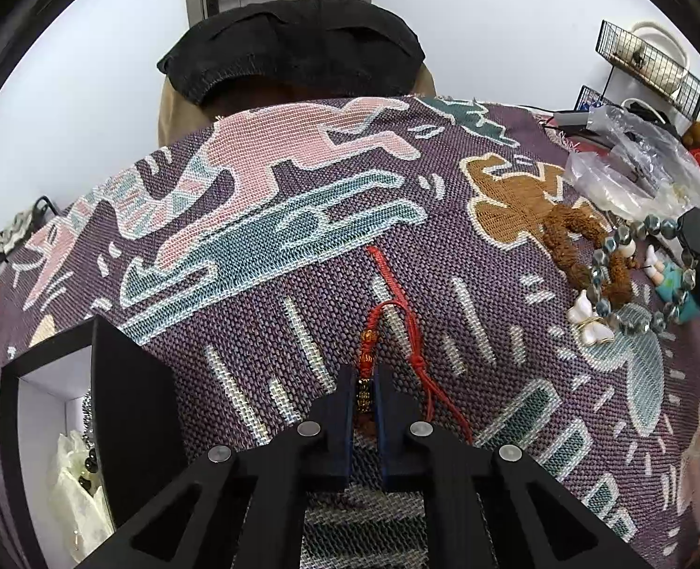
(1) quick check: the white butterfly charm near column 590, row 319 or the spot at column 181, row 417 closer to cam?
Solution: the spot at column 181, row 417
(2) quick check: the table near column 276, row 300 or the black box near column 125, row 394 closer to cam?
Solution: the black box
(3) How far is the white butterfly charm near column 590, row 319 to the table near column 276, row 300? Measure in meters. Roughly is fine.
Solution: about 0.20 m
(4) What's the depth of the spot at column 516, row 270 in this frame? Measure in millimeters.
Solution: about 163 mm
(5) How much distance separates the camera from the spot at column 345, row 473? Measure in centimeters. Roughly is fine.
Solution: about 6 cm
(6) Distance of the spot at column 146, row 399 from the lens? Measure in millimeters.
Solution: about 90 mm
